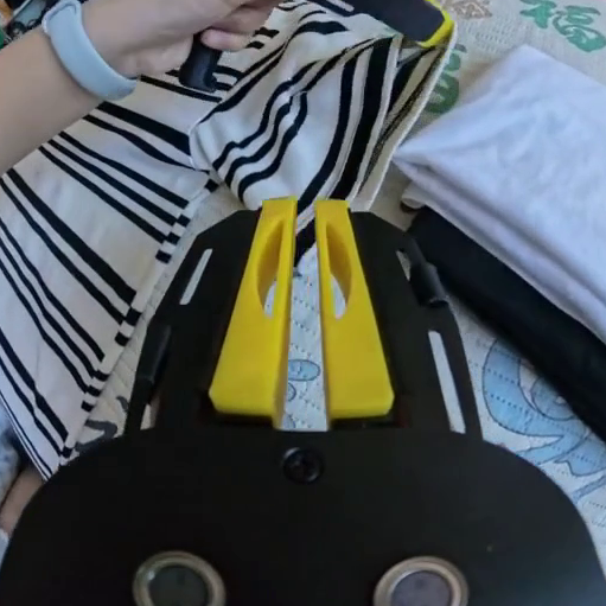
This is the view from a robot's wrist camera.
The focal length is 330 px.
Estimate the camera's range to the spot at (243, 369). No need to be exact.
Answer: In camera coordinates, the spot at (243, 369) has a depth of 7 cm.
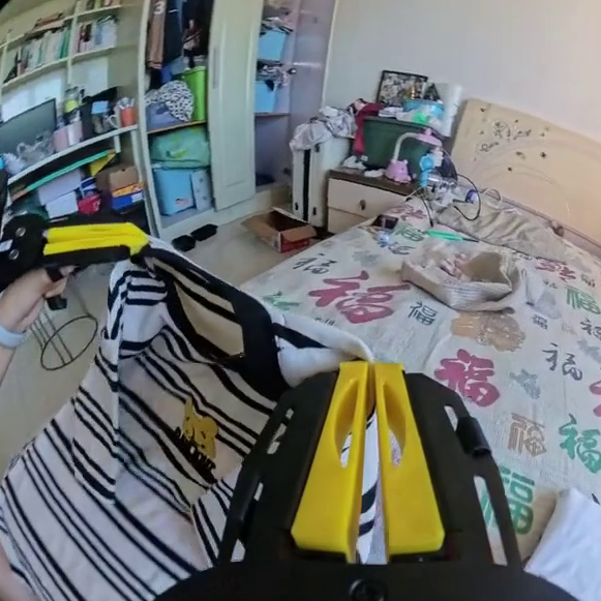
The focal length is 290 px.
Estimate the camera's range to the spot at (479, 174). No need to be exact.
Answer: In camera coordinates, the spot at (479, 174) has a depth of 155 cm.
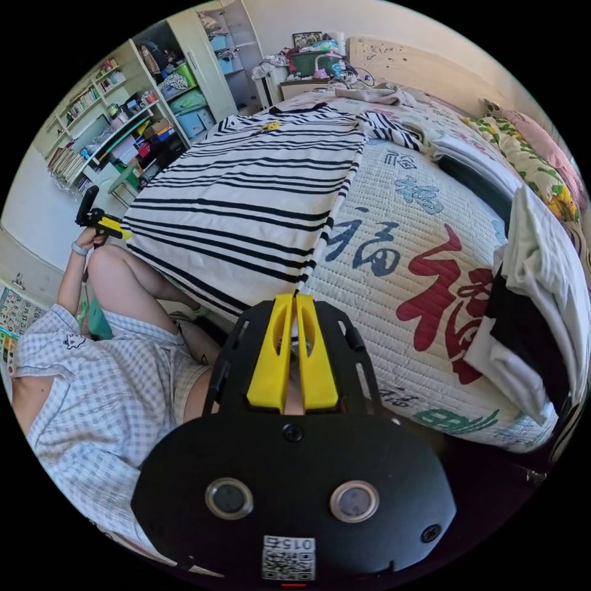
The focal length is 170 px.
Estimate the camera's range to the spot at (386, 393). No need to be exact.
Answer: In camera coordinates, the spot at (386, 393) has a depth of 19 cm.
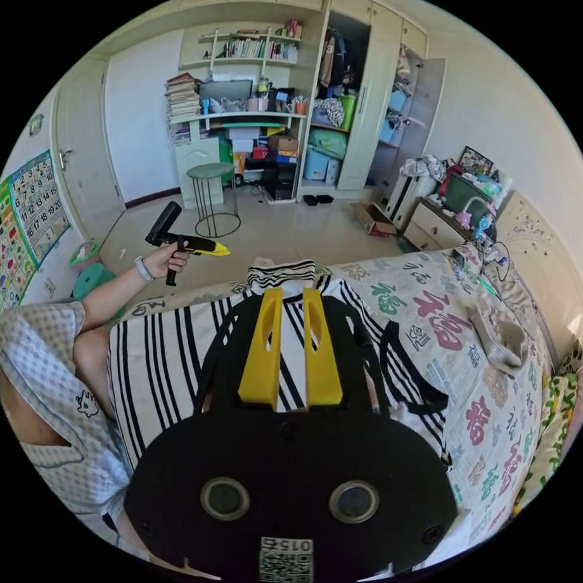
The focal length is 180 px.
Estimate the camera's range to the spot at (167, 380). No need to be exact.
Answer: In camera coordinates, the spot at (167, 380) has a depth of 26 cm.
